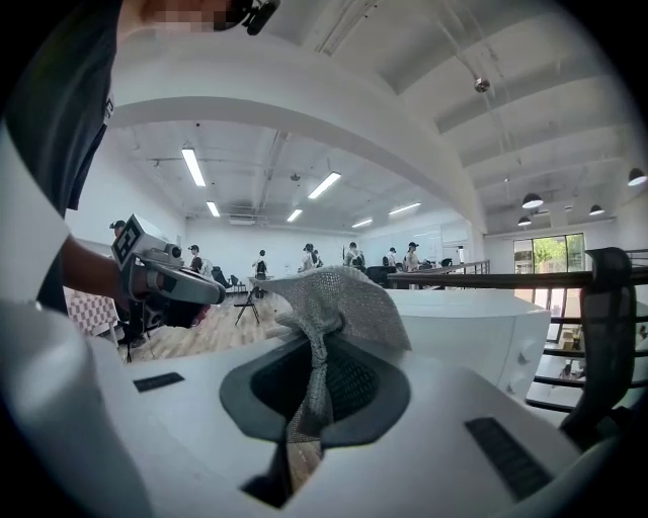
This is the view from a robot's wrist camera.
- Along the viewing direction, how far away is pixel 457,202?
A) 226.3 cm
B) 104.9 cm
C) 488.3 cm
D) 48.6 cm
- A
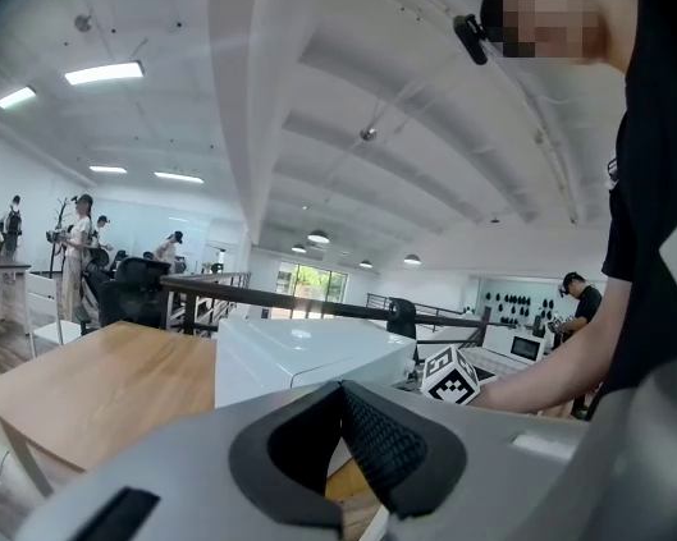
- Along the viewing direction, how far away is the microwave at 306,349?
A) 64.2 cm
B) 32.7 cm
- B
